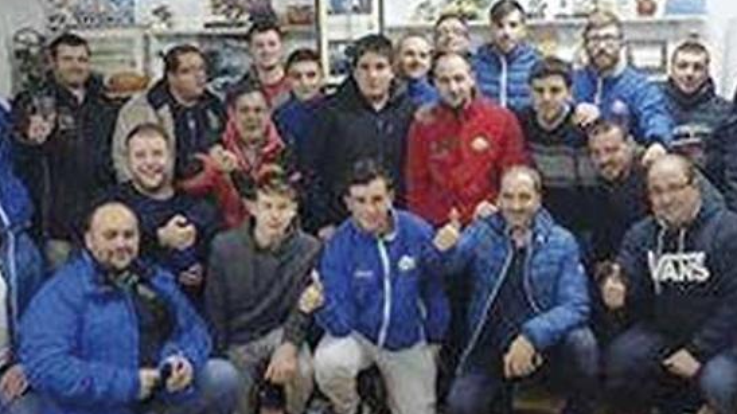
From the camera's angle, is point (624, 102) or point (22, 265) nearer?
point (22, 265)

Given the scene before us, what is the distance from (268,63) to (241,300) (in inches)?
43.4

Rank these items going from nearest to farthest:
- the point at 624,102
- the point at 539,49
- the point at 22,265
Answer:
the point at 22,265
the point at 624,102
the point at 539,49

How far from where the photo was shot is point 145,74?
18.2 feet

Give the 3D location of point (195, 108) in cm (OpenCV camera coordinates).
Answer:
(-65, -37, 391)

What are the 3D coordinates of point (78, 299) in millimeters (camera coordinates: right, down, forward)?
(-826, 262, 3020)

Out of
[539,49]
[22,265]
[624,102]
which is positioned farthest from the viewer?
[539,49]

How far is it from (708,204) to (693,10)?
84.1 inches

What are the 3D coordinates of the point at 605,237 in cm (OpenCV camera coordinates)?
(88, 11, 377)

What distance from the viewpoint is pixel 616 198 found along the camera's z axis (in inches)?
147

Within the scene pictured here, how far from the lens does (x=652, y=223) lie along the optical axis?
349 centimetres

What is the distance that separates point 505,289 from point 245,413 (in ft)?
3.16

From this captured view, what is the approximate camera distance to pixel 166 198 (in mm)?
3494

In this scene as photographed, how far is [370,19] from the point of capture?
525cm

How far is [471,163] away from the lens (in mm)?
3731

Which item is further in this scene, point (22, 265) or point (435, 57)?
point (435, 57)

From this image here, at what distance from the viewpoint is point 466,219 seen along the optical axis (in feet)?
12.3

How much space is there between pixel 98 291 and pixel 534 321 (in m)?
1.41

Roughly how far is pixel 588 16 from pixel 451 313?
2.06 m

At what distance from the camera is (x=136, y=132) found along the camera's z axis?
340cm

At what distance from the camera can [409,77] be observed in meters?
4.04

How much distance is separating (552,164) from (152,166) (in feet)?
4.67

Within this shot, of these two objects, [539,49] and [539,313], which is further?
[539,49]
